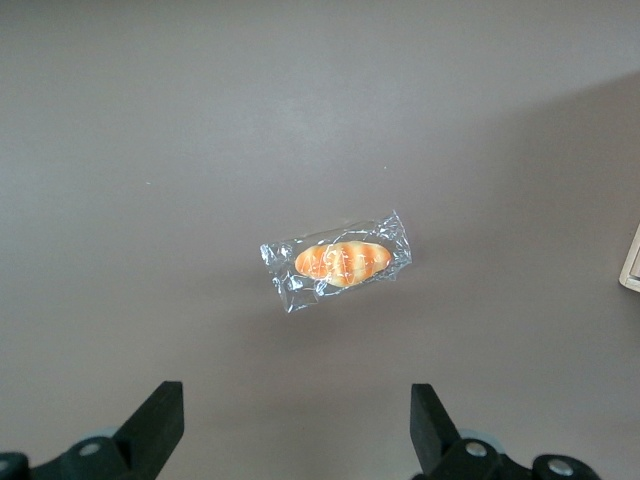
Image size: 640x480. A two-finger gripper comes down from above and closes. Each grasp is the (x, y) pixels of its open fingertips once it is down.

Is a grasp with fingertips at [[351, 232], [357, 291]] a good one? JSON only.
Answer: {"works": true}

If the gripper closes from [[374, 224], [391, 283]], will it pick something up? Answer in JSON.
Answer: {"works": false, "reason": "slips"}

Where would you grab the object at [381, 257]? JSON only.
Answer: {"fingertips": [[344, 233], [345, 295]]}

